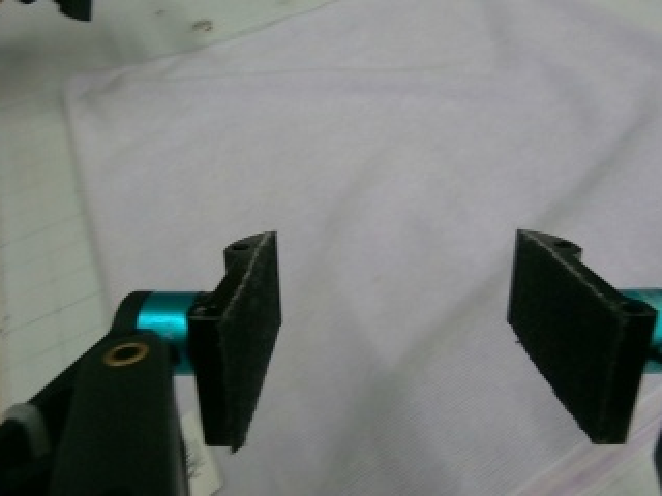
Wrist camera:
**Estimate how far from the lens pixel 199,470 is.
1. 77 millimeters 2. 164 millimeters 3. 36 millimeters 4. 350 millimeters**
2

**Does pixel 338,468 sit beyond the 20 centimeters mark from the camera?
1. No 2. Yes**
1

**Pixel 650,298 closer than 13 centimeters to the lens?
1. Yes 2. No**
1

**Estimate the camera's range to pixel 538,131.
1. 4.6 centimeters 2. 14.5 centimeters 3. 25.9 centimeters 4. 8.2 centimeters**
3

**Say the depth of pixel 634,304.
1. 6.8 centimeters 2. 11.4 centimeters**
1

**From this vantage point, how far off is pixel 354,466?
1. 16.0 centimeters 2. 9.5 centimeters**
1

